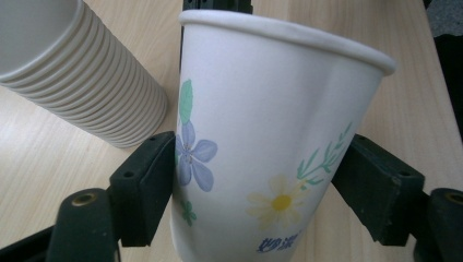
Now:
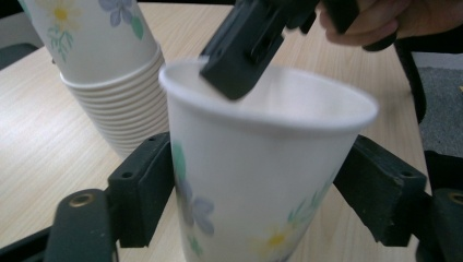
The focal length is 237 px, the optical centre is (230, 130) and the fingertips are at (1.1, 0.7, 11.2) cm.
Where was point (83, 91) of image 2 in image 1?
[14, 81]
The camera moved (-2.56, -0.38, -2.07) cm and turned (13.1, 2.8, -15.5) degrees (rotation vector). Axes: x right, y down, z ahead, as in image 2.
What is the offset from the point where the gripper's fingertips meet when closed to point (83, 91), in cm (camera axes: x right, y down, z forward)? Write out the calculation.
Match in image 1: (14, 81)
Lens distortion: small
Corrected for the turn = (14, 81) rotated by (-13.1, -2.8, 15.5) degrees = (17, 77)
Parallax in x = 17 - 83 = -66 px
Pixels from centre = 17 - 230 = -213 px
Depth = (focal length * move right - pixels from centre * move ahead) / parallax = (237 * (-2.56) - (-213) * (-2.07)) / (-66) = (-606.72 - 440.91) / (-66) = -1047.63 / (-66) = 15.9 cm
Right of the camera = (x - centre x) * depth / focal length = (83 - 230) * 15.9 / 237 = -9.9 cm
Down from the camera = (y - centre y) * depth / focal length = (91 - 130) * 15.9 / 237 = -2.6 cm
Offset = (right, down, depth) - fingertips = (-9.9, -2.6, 15.9) - (1.1, 0.7, 11.2) = (-11.0, -3.3, 4.7) cm
Would the fingertips close on that exact spot? no
